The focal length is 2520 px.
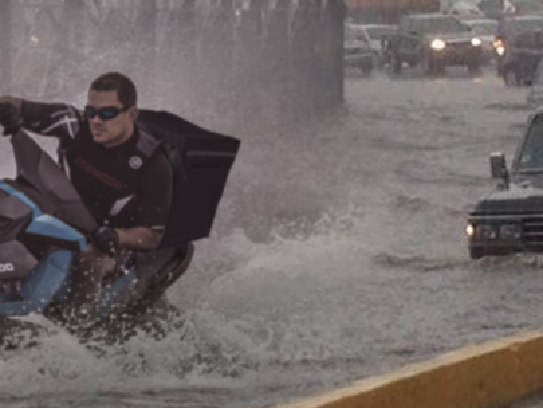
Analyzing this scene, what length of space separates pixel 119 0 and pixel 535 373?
18.3 metres

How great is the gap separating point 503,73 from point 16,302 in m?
53.0

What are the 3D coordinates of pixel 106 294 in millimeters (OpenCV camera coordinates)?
(-818, 449, 12535)

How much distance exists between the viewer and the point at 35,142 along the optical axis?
12.6m

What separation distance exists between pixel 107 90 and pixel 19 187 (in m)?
0.72

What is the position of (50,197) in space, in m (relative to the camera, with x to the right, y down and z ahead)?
(-1.09, -0.03, 12.44)

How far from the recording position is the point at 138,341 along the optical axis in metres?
12.9

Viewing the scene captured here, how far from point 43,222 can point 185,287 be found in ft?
16.1

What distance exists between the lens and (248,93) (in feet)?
127

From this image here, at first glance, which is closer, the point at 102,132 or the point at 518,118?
the point at 102,132

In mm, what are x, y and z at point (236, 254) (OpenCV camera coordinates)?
(-279, 402, 20234)

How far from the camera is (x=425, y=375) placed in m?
10.9

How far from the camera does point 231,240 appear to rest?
21513 mm

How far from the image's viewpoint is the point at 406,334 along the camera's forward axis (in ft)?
49.8

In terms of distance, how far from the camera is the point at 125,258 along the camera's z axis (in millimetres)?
12718

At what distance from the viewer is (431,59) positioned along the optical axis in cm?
7413

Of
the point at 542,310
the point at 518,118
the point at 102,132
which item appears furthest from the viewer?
the point at 518,118

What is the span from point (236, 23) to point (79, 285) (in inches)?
1025

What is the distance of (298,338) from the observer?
14698 millimetres

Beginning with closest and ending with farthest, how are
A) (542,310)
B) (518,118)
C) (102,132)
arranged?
(102,132), (542,310), (518,118)

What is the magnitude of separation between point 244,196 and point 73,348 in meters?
15.5

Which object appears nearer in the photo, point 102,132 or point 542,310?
point 102,132
